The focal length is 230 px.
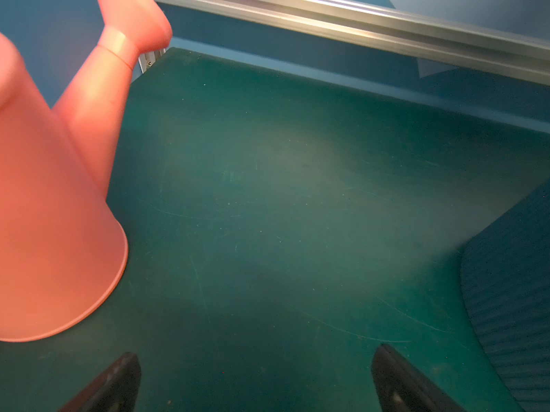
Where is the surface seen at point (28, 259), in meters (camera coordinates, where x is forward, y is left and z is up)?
(0.086, 0.104, -0.021)

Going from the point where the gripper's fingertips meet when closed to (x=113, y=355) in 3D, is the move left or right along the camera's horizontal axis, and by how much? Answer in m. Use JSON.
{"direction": "left", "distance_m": 0.084}

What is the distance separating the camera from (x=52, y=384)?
0.350 ft

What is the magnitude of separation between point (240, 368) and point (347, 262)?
0.108 m

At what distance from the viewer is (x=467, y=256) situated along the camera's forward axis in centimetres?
20.7

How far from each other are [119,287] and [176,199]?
79 millimetres

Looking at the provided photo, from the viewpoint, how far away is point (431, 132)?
1.089 ft

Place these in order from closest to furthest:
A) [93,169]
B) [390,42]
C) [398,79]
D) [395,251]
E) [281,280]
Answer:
1. [93,169]
2. [281,280]
3. [395,251]
4. [390,42]
5. [398,79]

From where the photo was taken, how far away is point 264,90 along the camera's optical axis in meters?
0.328

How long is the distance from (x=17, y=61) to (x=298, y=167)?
20.4 cm

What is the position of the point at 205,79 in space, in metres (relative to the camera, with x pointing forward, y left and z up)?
(0.322, 0.097, 0.160)

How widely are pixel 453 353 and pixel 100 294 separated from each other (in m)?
0.233

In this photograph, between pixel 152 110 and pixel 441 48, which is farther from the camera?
pixel 441 48

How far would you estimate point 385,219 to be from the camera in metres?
0.224

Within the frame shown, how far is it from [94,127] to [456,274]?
0.900 feet

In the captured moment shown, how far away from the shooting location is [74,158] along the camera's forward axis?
10.2 centimetres

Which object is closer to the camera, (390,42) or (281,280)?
(281,280)

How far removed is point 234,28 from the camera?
0.336m

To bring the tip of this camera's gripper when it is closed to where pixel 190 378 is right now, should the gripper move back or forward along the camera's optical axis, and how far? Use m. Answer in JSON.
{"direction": "forward", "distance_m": 0.033}

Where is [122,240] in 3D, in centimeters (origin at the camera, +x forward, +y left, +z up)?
(14.9, 10.6, -2.3)

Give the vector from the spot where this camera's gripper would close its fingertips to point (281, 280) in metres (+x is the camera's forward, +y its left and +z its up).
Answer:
(0.079, -0.014, 0.007)

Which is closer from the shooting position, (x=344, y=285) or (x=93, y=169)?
(x=93, y=169)

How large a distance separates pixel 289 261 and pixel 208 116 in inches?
7.49

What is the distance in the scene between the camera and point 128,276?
0.149m

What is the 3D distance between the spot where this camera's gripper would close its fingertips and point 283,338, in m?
0.062

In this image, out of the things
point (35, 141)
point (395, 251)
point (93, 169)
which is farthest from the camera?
point (395, 251)

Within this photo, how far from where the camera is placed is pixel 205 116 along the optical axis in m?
0.274
